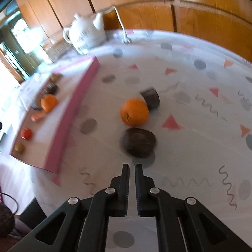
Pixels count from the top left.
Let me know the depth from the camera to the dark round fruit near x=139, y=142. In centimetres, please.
Roughly 13.6 centimetres
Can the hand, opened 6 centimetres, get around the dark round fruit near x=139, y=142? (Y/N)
Y
